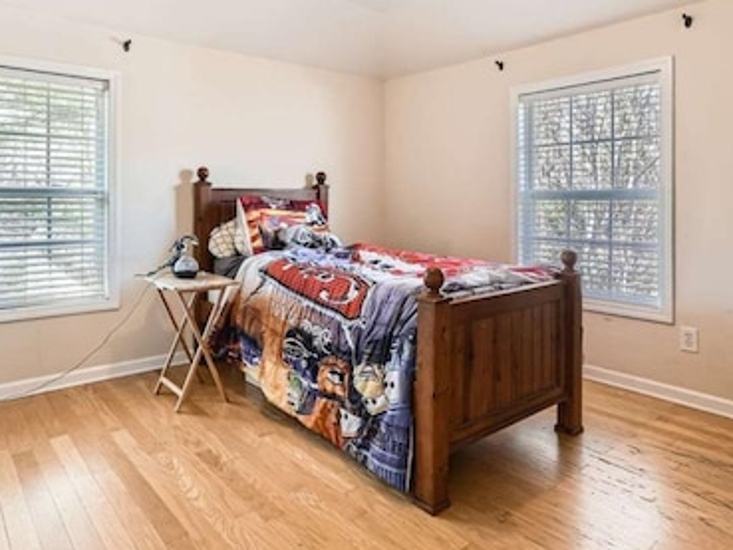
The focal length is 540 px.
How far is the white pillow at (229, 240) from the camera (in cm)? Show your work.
Endpoints: (208, 243), (248, 243)
Physical size: about 26.7 cm
Apparent size = 248 - 208 = 40 px
Depth = focal length * physical size / apparent size = 540 * 26.7 / 40 = 360.4 cm
